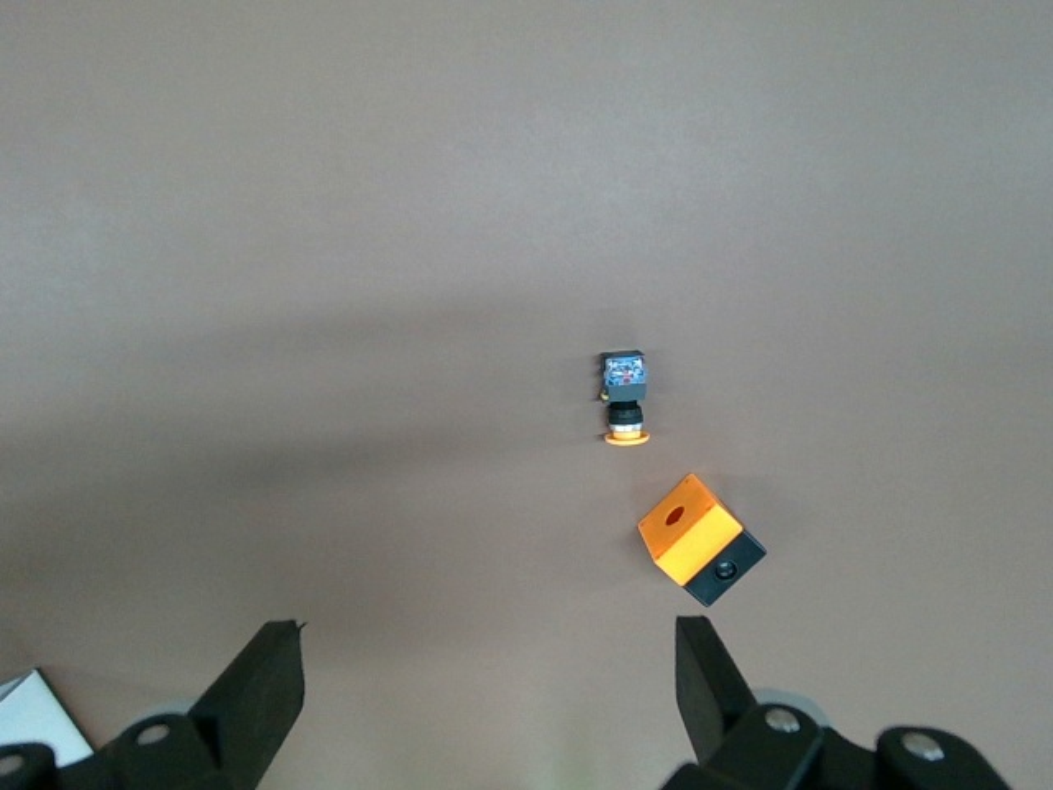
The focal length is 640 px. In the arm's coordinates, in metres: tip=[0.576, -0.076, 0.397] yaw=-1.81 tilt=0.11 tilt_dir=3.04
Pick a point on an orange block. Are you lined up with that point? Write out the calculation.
Orange block: pixel (688, 527)
Where the gripper would land: (506, 364)
Offset right in the picture ≈ 0.147 m
Offset up in the picture ≈ -0.128 m
Picture right, in the arm's axes = (cos(yaw), sin(yaw)) = (cos(-1.81), sin(-1.81)) = (-0.237, -0.972)
Picture up, in the arm's axes = (-sin(yaw), cos(yaw)) = (0.972, -0.237)
Move = offset right * picture right + offset up * picture up = 0.147 * (-0.237, -0.972) + (-0.128) * (0.972, -0.237) = (-0.159, -0.113) m
Goal = tip + move = (0.576, -0.076) + (-0.159, -0.113) = (0.417, -0.189) m
Distance to move = sqrt((-0.159)^2 + (-0.113)^2) = 0.195 m
Lined up (within 0.02 m)? 0.195 >= 0.02, so no
